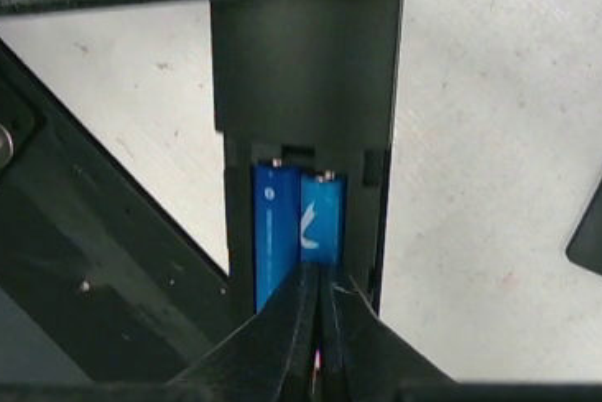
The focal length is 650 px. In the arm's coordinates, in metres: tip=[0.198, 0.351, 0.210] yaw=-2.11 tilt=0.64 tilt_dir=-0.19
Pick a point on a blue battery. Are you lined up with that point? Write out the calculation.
Blue battery: at (323, 191)
Where the gripper would land if lowered straight down: (420, 127)
Error right in the picture ~ 0.003 m
Error up in the picture ~ 0.022 m, after correcting for the viewing angle (in raw pixels, the point is below the landing spot)
Picture right, in the arm's axes = (cos(yaw), sin(yaw)) = (cos(-2.11), sin(-2.11)) = (-0.513, -0.858)
Picture up, in the arm's axes = (-sin(yaw), cos(yaw)) = (0.858, -0.513)
Move = error right * picture right + error up * picture up = 0.003 * (-0.513, -0.858) + 0.022 * (0.858, -0.513) = (0.017, -0.014) m
Target = tip + move = (0.198, 0.351) + (0.017, -0.014) = (0.215, 0.337) m
Length of the move = sqrt(0.017**2 + (-0.014)**2) = 0.022 m
Lined up (within 0.02 m)? 0.022 >= 0.02, so no
